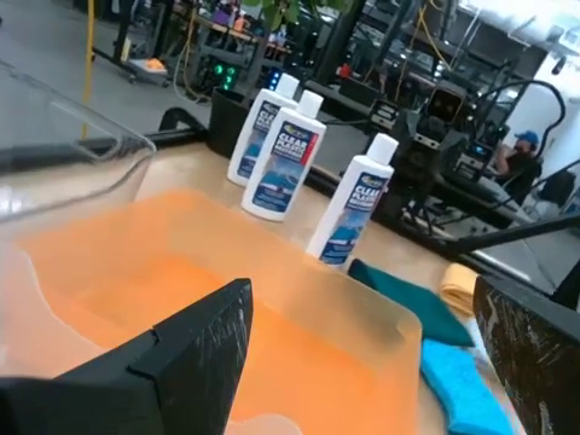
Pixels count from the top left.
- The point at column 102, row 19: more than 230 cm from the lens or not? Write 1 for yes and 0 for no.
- 1
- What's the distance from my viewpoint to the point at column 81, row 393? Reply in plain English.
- It's about 4.5 cm away.
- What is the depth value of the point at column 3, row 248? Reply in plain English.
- 20.7 cm.
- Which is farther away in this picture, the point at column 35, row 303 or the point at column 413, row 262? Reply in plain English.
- It's the point at column 413, row 262.
